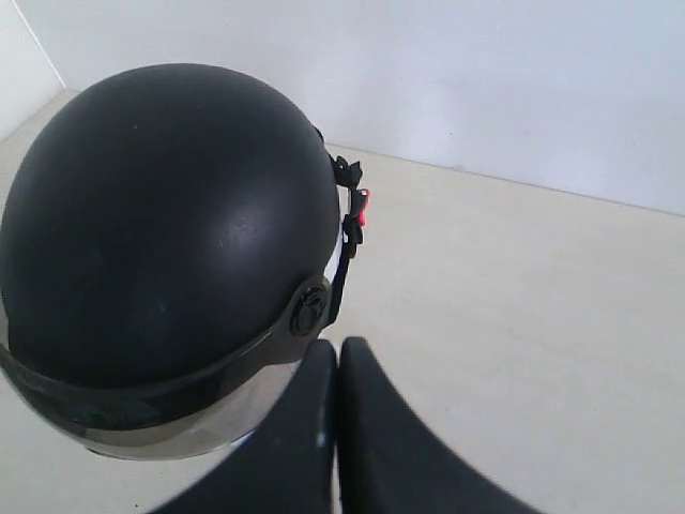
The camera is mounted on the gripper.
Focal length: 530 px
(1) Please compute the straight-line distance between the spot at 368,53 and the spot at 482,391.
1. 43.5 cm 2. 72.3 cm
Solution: 1
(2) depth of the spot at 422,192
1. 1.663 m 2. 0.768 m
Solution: 2
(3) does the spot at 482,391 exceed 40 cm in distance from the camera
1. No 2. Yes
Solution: 2
